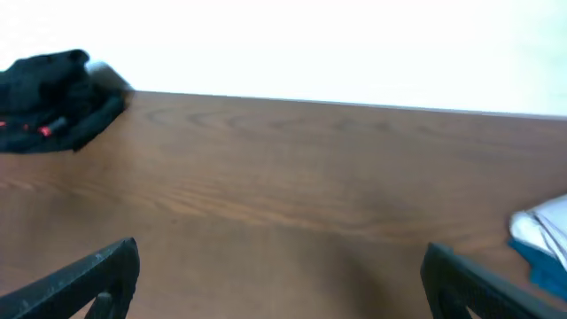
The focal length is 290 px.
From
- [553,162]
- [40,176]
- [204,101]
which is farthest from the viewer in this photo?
[204,101]

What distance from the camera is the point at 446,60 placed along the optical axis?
55.7 cm

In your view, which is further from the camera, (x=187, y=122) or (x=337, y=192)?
(x=187, y=122)

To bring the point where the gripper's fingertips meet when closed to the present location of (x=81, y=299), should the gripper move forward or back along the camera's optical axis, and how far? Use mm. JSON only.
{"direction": "back", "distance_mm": 25}

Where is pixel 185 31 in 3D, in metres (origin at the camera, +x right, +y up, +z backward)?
(-0.209, 0.277, -0.626)

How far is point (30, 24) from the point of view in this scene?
2.277ft

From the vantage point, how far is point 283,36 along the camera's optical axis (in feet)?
1.936

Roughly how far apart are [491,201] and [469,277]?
47.9 centimetres

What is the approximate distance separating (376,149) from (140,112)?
0.546m

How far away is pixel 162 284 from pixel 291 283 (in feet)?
0.573

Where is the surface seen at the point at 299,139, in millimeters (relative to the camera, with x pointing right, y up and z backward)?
(37, 38, -584)

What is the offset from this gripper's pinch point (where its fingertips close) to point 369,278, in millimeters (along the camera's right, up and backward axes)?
(118, -124, -283)

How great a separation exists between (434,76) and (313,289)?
482 mm

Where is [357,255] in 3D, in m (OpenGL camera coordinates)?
(0.107, -0.136, -0.401)

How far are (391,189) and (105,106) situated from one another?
0.638 m

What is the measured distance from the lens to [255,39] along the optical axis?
606 mm

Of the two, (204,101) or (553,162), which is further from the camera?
(204,101)

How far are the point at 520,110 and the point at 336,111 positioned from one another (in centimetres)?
38.1

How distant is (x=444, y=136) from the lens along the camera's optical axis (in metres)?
0.568

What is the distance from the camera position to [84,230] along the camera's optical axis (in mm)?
454

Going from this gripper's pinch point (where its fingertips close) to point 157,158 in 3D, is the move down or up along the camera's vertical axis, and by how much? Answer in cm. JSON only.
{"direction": "up", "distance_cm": 3.5}

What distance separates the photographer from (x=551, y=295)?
34.8 centimetres

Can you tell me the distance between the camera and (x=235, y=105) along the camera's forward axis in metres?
0.687

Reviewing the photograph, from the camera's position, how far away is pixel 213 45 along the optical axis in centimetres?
63.5

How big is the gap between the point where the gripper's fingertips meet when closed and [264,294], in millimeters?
311

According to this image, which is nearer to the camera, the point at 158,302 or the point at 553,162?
the point at 158,302

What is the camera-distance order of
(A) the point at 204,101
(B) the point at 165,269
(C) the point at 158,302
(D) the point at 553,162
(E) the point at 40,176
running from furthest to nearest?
(A) the point at 204,101
(E) the point at 40,176
(D) the point at 553,162
(B) the point at 165,269
(C) the point at 158,302
